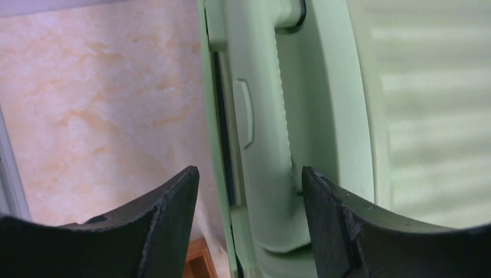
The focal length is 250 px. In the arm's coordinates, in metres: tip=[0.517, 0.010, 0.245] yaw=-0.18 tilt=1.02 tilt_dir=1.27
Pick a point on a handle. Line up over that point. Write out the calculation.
Handle: pixel (255, 17)
Going straight down, the gripper lands at: (249, 171)
Error right in the image ≈ -0.004 m
Error up in the image ≈ 0.081 m
Image right, in the arm's axes = (cos(yaw), sin(yaw)) = (cos(-0.18), sin(-0.18)) = (0.984, -0.179)
Image up, in the arm's axes = (-sin(yaw), cos(yaw)) = (0.179, 0.984)
Move = error right × image right + error up × image up = -0.004 × (0.984, -0.179) + 0.081 × (0.179, 0.984) = (0.011, 0.080) m
Target = tip + move = (0.517, 0.010) + (0.011, 0.080) = (0.528, 0.090) m
Length of the move = √(0.011² + 0.080²) = 0.081 m
Lined up before moving (within 0.02 m)? 0.081 ≥ 0.02, so no
